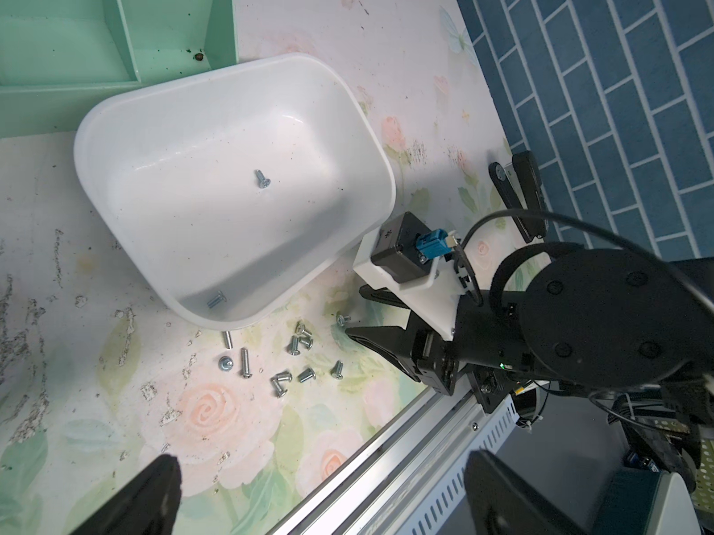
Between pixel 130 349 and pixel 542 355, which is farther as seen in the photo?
pixel 130 349

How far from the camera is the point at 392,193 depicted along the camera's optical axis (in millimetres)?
310

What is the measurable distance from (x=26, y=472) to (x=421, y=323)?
0.288 m

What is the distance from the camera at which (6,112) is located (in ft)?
0.568

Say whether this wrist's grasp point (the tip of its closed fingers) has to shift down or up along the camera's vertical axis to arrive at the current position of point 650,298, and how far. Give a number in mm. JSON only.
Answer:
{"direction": "up", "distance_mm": 40}

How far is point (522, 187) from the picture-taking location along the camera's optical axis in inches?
22.35

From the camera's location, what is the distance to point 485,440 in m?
0.423

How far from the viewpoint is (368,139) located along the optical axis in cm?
30.8

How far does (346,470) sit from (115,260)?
0.906 ft

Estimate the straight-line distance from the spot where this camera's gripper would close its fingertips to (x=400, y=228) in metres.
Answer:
0.152

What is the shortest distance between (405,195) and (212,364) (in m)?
0.315

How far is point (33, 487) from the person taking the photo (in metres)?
0.161

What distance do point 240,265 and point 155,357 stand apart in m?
0.098

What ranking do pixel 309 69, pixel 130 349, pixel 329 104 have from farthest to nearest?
pixel 329 104 > pixel 309 69 > pixel 130 349

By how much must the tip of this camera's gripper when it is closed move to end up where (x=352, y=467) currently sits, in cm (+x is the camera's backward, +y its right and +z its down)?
(-20.7, 0.5, 13.7)

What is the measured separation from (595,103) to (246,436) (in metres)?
0.736

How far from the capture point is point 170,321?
0.226m

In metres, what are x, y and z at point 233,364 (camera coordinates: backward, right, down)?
(-0.246, -0.108, 0.079)

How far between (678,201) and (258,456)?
0.731 meters

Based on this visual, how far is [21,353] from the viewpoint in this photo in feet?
0.558

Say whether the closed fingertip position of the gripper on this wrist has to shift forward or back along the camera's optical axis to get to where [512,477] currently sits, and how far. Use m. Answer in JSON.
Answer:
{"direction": "back", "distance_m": 0.017}

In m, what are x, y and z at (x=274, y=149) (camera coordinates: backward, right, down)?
(-0.312, -0.089, -0.115)

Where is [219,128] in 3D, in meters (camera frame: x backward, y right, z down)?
(-0.275, -0.130, -0.122)

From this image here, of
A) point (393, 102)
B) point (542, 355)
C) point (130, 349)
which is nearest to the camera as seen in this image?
point (542, 355)

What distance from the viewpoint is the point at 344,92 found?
0.974ft

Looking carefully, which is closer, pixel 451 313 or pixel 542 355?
pixel 542 355

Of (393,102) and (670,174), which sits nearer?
(393,102)
